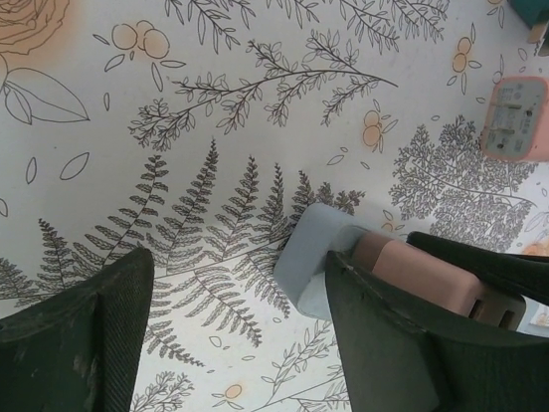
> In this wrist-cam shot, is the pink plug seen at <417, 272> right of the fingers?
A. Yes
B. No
A
